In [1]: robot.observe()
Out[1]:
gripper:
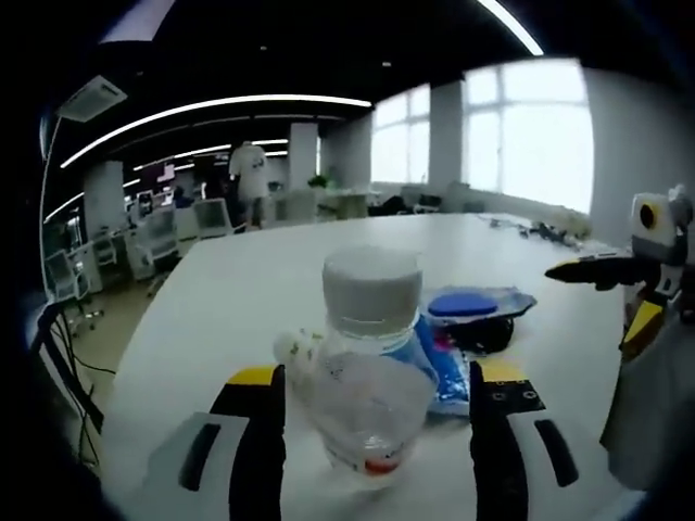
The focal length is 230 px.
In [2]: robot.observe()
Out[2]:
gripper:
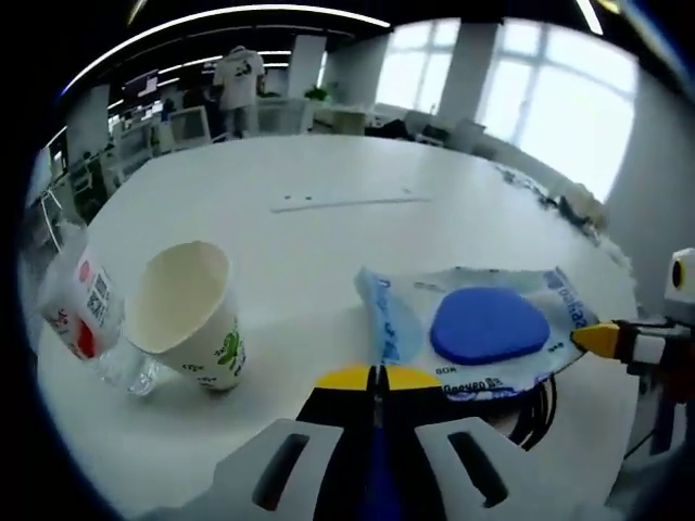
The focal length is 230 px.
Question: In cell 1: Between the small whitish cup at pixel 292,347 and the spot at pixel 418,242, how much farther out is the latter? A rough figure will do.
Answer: around 558 mm

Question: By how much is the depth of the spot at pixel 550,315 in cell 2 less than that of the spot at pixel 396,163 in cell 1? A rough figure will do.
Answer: 3669 mm

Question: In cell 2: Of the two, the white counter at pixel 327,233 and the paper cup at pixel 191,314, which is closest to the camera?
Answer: the paper cup

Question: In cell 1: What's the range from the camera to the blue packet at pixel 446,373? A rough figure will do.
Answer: around 228 mm

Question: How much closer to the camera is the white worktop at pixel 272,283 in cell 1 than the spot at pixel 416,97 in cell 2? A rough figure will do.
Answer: 2320 mm

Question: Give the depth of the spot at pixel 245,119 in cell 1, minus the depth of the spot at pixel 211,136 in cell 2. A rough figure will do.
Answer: 2451 mm

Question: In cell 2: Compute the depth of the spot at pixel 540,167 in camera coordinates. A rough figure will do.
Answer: around 1652 mm

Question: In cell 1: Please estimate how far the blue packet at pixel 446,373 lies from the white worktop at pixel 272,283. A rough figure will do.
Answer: around 380 mm

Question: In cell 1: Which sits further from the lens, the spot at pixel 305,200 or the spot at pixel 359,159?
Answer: the spot at pixel 359,159

